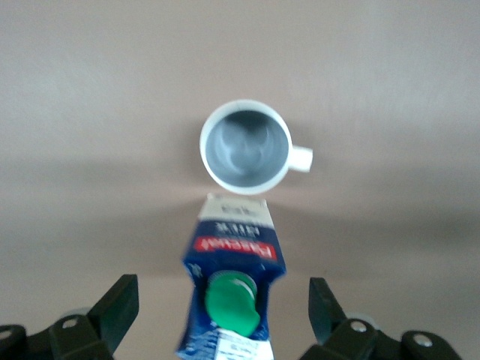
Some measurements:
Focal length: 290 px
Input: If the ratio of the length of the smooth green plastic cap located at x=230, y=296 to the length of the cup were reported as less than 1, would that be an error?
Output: no
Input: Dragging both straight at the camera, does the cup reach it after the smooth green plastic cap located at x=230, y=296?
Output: yes
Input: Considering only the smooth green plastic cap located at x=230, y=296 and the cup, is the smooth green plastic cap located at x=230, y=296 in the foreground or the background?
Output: the foreground
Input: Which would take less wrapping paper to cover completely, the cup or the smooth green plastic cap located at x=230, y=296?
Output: the smooth green plastic cap
